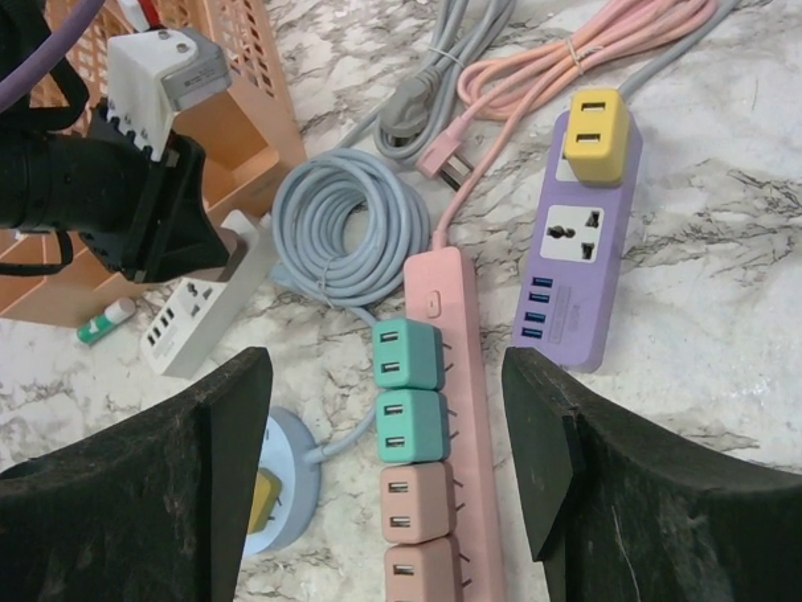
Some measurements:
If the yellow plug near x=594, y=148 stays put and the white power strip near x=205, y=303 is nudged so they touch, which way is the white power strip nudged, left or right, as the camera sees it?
right
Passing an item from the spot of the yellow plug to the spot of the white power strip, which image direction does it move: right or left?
left
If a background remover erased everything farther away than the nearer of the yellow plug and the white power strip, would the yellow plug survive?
yes
